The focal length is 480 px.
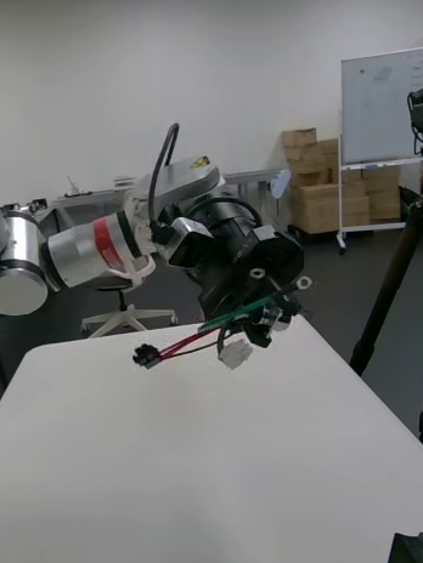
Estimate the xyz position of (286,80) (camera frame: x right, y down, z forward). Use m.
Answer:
(0.707, -1.920, 4.756)

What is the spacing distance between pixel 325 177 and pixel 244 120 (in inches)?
38.09

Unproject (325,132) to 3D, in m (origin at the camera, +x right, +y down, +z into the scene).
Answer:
(1.116, -1.467, 4.911)

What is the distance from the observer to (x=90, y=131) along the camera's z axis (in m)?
4.581

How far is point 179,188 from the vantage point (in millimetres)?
585

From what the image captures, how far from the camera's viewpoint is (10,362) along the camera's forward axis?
2919mm

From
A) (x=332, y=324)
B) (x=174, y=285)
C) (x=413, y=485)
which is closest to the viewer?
(x=413, y=485)

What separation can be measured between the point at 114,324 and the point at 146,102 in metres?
2.422

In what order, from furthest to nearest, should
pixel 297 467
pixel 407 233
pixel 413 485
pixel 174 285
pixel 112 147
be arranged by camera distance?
pixel 112 147, pixel 174 285, pixel 407 233, pixel 297 467, pixel 413 485

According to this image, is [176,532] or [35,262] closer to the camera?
[176,532]

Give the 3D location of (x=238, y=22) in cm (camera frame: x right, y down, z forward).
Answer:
(24.4, -238.6, 457.5)

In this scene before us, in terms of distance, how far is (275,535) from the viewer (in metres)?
0.582

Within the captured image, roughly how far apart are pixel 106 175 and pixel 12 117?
0.998m

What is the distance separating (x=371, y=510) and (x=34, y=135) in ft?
15.234

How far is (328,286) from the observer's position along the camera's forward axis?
379.3cm

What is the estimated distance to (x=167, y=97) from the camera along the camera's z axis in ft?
15.193

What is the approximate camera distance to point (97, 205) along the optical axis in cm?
452.5

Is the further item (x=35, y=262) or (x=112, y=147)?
(x=112, y=147)

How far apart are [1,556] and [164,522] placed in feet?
0.709

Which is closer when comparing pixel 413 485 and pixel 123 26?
pixel 413 485

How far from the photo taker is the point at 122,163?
4684 millimetres

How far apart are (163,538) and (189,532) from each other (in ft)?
0.111

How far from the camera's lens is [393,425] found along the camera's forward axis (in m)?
0.787
